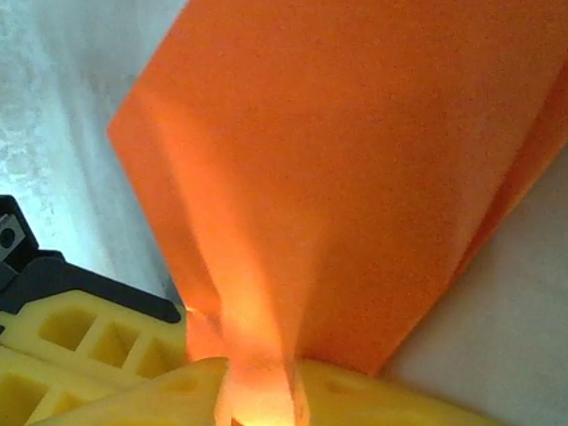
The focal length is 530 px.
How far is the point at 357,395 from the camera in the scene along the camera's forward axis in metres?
0.08

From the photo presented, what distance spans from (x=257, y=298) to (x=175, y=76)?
0.134ft

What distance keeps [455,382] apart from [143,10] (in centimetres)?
11.3

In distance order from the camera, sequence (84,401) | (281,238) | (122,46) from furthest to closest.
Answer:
(122,46) > (84,401) > (281,238)

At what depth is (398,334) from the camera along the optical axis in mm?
79

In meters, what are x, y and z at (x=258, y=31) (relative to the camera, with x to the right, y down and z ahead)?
(-0.004, -0.027, 0.077)

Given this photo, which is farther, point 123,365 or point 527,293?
point 123,365

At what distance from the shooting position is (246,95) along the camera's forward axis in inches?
3.18

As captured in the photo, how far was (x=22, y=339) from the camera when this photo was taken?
113 millimetres

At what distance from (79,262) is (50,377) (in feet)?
0.47

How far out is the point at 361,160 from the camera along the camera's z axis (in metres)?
0.07

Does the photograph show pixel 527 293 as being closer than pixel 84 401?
Yes

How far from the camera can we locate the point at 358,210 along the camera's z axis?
0.246 feet

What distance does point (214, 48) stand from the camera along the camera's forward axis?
8.2 centimetres

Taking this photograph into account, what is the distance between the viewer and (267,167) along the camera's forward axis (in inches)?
3.25

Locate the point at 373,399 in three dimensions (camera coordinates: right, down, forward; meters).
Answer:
(0.012, 0.026, 0.076)

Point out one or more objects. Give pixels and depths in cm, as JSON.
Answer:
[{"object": "paper", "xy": [394, 87], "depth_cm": 6.7}]
